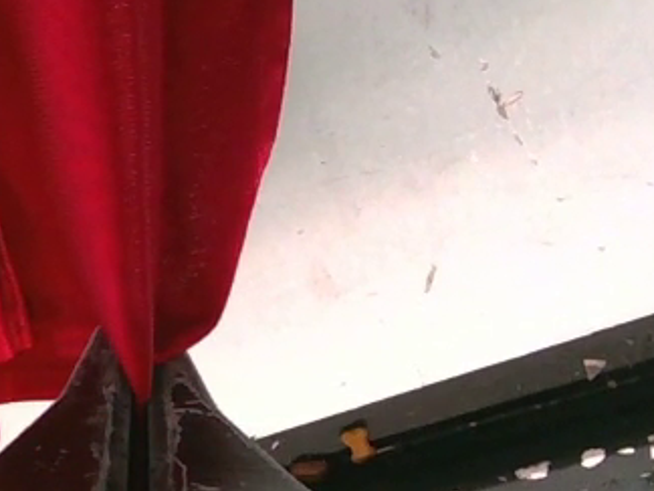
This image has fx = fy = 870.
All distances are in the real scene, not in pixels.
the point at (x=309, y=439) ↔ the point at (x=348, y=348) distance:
36 mm
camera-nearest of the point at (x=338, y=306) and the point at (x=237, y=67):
the point at (x=237, y=67)
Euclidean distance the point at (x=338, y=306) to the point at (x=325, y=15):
63 mm
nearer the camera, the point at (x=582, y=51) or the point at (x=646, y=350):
the point at (x=582, y=51)
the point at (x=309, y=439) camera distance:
224 mm
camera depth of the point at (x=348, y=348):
201 mm
